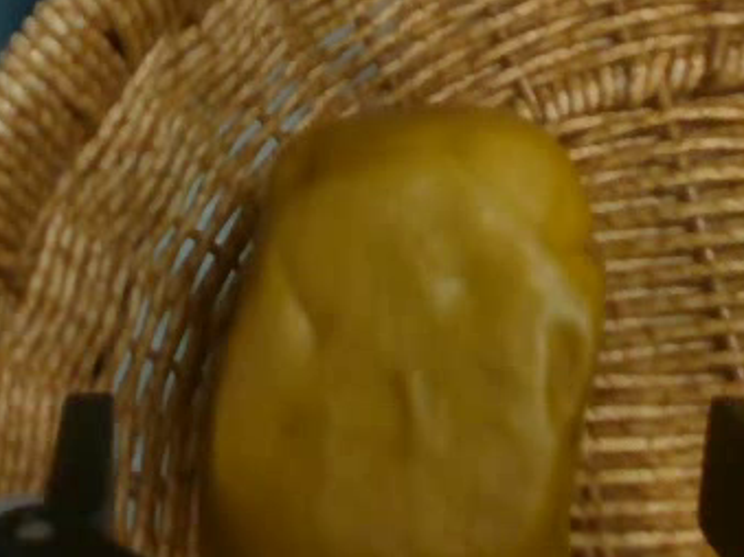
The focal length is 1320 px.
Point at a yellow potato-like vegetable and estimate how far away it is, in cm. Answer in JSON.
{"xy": [415, 371], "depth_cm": 18.1}
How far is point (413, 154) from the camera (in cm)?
18.9
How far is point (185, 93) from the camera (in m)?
0.208
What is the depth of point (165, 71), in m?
0.205
